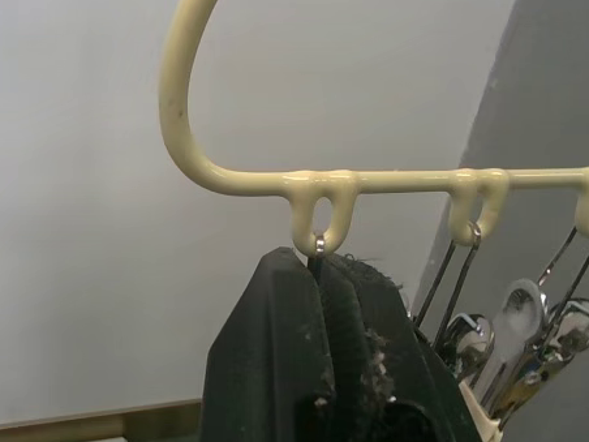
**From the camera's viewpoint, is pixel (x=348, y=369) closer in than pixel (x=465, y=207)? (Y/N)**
Y

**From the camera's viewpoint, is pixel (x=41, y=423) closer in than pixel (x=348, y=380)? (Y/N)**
N

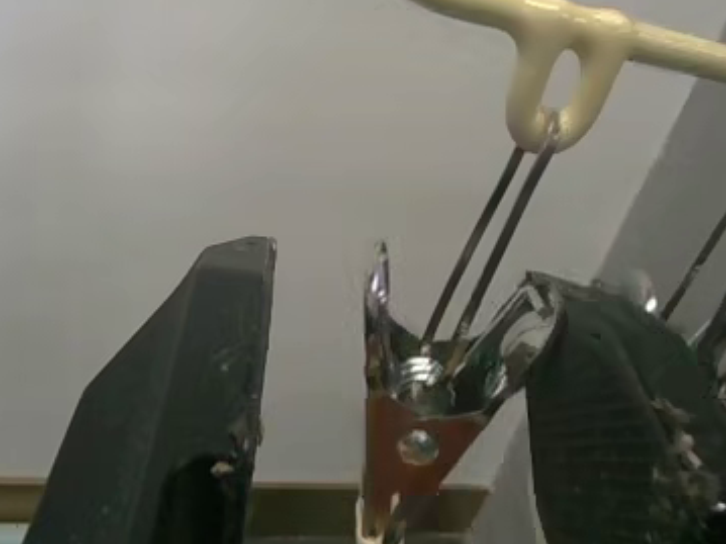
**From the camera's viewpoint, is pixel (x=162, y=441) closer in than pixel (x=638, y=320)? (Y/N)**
Y

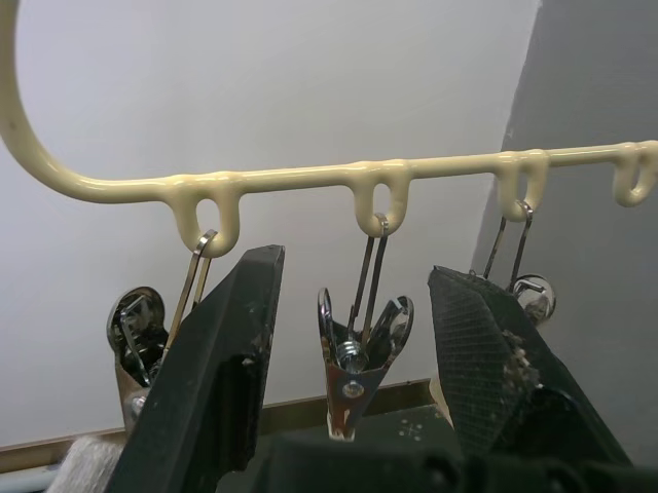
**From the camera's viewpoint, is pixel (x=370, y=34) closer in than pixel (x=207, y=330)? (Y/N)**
N

